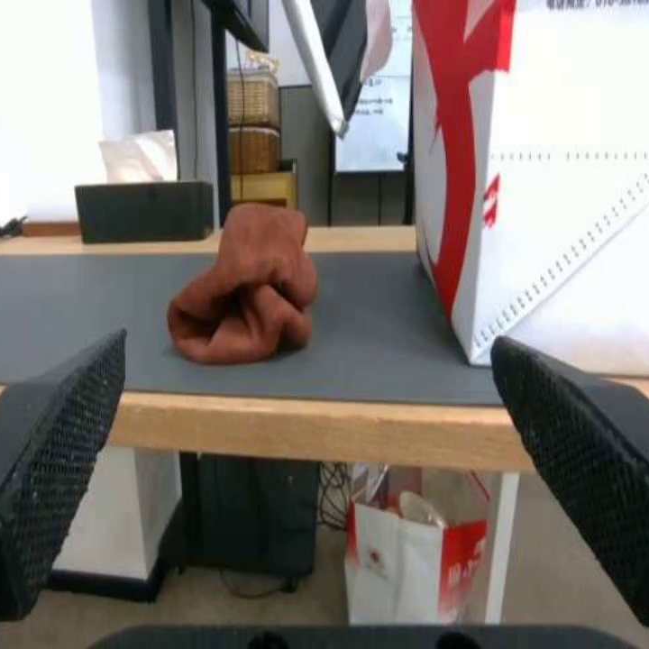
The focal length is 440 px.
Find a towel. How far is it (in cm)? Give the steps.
Pixel: (240, 312)
Opposite edges: (189, 283), (316, 283)
Size in the image = 316 - 189 = 127 px
Actual size ≈ 9.0 cm
Depth = focal length · actual size / size in the image = 440 · 9.0 / 127 = 31.2 cm
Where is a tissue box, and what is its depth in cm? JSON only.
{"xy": [558, 106], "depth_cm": 23.7}
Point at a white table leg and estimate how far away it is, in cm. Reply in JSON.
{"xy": [507, 498], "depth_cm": 85.7}
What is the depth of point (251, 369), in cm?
28.9
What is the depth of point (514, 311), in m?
0.264
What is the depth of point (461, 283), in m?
0.292
